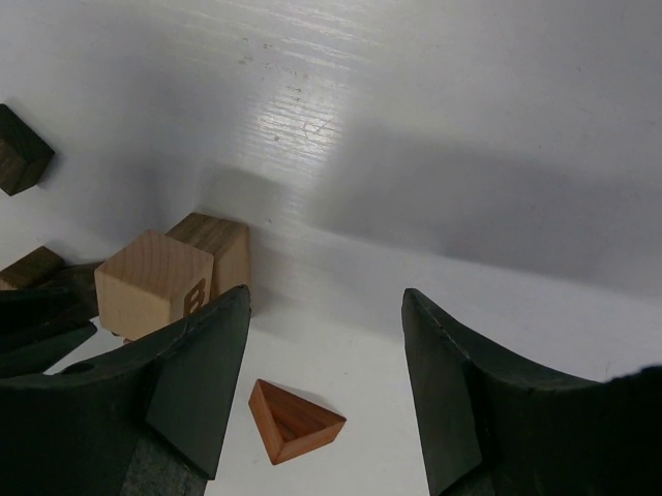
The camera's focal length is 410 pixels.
pixel (427, 403) z-depth (centimeters) ... 10.4
camera range gap pixel (320, 370) over pixel (53, 296) (centimeters) ... 5.4
line length pixel (131, 226) to pixel (320, 370) (centimeters) ... 12.5
pixel (131, 226) depth (from camera) (centimeters) ... 20.5
